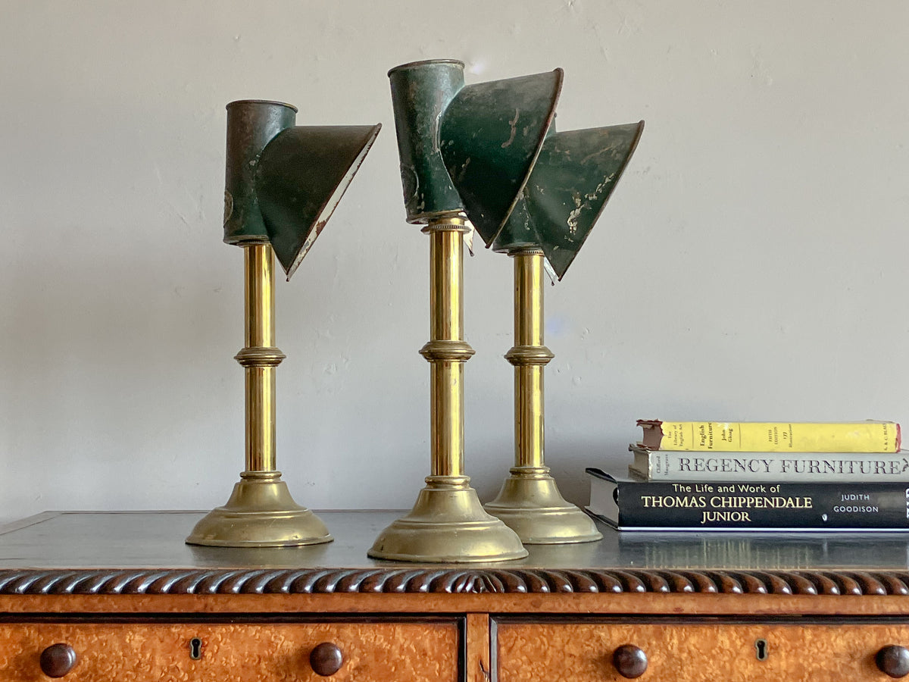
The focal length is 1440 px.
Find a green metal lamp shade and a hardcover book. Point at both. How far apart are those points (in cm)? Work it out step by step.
Green metal lamp shade: pixel (286, 176), depth ≈ 119.7 cm
Hardcover book: pixel (772, 436), depth ≈ 136.1 cm
Gap across the image ≈ 49.5 cm
Depth gap = 136.1 − 119.7 = 16.4 cm
Total distance = √(gap across the image² + depth gap²) = √(49.5² + 16.4²) = 52.1 cm
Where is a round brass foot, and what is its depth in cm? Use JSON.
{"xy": [447, 528], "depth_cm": 115.0}
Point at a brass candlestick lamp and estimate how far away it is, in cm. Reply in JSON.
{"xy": [442, 208], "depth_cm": 117.1}
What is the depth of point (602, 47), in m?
1.589
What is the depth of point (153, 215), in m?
1.587
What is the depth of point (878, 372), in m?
1.571
